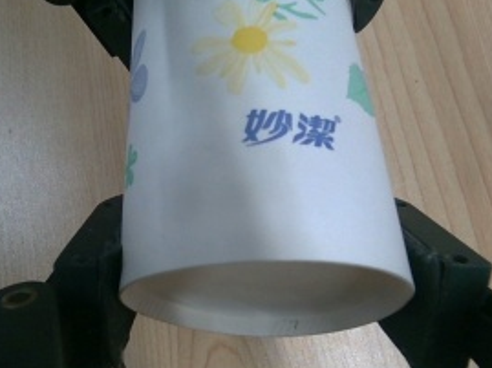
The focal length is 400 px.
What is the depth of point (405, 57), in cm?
17.7
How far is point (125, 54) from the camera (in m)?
0.09
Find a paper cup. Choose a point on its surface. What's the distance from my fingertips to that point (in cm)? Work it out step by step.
Where the fingertips would meet: pixel (246, 220), depth ~ 11.2 cm
Paper cup: pixel (266, 255), depth ~ 5.8 cm
Forward = object depth - fingertip depth = 5.8 - 11.2 = -5.4 cm
Right of the fingertips ~ -0.1 cm
Down from the fingertips ~ 0.2 cm
Distance = sqrt(forward**2 + right**2 + down**2) = sqrt((-5.4)**2 + (-0.1)**2 + 0.2**2) = 5.4 cm
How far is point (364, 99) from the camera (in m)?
0.07
